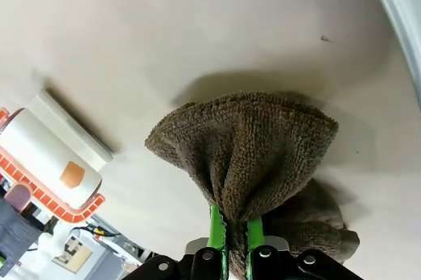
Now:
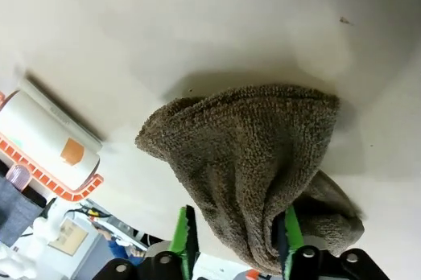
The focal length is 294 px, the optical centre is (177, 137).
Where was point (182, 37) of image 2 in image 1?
[192, 48]
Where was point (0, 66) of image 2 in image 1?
[18, 75]
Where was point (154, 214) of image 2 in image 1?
[161, 229]
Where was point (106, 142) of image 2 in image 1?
[117, 153]
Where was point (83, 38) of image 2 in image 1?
[102, 49]
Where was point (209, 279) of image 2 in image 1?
out of view
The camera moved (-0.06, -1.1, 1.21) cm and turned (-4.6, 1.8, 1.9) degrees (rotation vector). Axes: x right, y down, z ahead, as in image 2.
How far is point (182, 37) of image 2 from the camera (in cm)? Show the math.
In image 1: (192, 48)
Lens distortion: too large to triangulate
Depth by eye ≈ 12.3 cm
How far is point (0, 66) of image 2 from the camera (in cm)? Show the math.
In image 1: (18, 75)
Lens distortion: too large to triangulate
Depth by eye ≈ 28.1 cm
